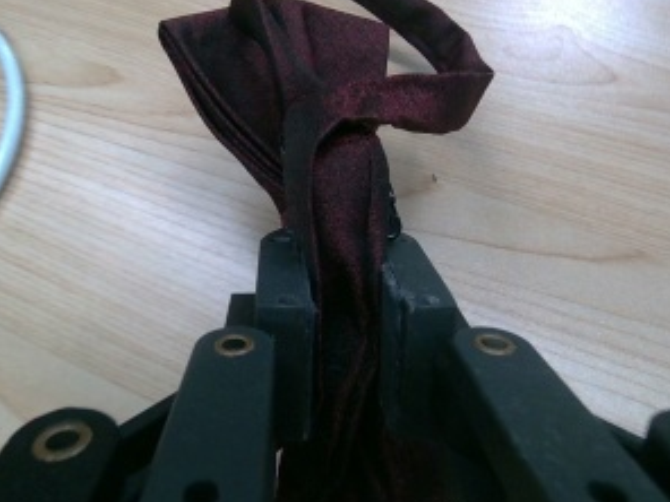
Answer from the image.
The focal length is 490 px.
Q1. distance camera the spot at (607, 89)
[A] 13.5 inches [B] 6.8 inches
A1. [B] 6.8 inches

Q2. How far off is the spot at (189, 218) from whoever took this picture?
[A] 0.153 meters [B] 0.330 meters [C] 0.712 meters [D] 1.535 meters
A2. [A] 0.153 meters

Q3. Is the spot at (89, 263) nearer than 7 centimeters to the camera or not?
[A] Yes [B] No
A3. [B] No

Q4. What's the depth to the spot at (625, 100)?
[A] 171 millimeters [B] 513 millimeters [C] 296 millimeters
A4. [A] 171 millimeters

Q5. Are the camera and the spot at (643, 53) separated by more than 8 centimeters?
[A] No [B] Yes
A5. [B] Yes

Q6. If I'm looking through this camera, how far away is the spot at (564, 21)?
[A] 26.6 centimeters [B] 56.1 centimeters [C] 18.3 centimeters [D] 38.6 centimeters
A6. [C] 18.3 centimeters

